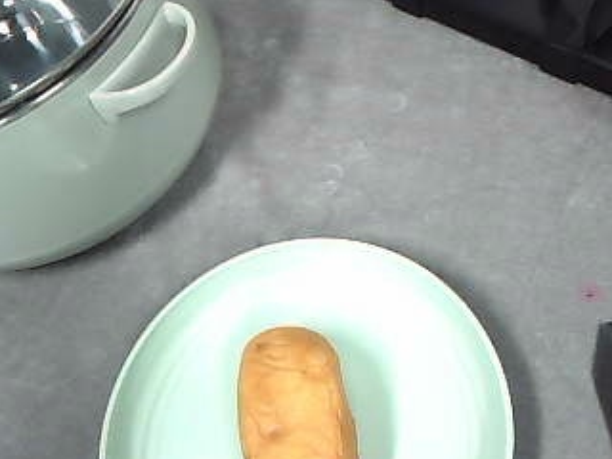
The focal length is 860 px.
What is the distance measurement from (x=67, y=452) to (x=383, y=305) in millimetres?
185

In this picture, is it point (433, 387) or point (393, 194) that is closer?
point (433, 387)

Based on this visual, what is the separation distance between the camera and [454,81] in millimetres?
543

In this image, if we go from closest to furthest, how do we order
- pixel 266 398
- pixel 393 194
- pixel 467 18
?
pixel 266 398 → pixel 393 194 → pixel 467 18

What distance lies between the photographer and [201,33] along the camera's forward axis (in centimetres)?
49.2

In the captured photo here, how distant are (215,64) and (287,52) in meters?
0.079

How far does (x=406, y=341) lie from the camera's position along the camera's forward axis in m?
0.452

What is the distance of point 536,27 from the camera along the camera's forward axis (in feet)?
1.768

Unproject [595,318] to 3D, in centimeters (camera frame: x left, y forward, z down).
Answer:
(-14.4, 44.4, 4.4)

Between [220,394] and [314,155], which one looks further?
[314,155]

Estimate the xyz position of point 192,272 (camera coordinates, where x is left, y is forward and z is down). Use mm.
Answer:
(67, 512, 25)

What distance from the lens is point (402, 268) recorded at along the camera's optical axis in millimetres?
456

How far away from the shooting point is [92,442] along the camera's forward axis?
1.541 ft

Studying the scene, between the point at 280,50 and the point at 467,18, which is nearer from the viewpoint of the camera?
the point at 467,18

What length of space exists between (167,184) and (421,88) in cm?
17.1

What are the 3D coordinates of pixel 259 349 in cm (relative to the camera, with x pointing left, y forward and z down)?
(2.3, 42.0, 5.7)

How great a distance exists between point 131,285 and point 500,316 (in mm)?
213

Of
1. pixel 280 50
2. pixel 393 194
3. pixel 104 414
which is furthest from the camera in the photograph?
pixel 280 50

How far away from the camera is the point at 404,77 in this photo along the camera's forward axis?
0.553m

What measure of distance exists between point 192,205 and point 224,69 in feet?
0.371

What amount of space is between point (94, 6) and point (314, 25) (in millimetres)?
153

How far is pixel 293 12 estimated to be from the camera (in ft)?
2.001

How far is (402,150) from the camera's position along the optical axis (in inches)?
20.64
